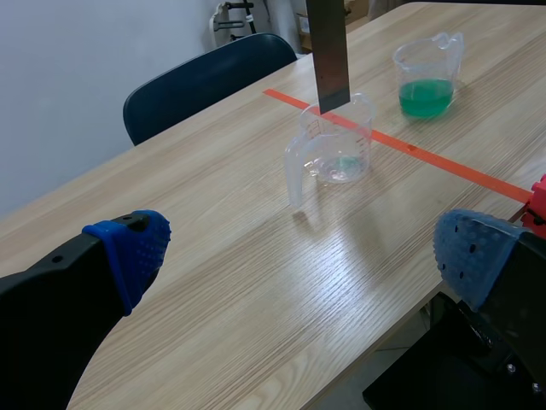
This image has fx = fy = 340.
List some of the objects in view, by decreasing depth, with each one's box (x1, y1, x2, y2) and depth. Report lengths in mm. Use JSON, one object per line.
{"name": "dark blue chair", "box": [123, 33, 296, 145], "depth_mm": 736}
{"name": "clear plastic measuring cup", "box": [392, 32, 464, 117], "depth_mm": 455}
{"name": "clear plastic measuring cup", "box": [285, 93, 375, 208], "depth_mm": 399}
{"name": "orange tape strip", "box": [264, 89, 531, 203], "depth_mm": 358}
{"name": "metal ruler", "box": [306, 0, 350, 114], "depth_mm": 303}

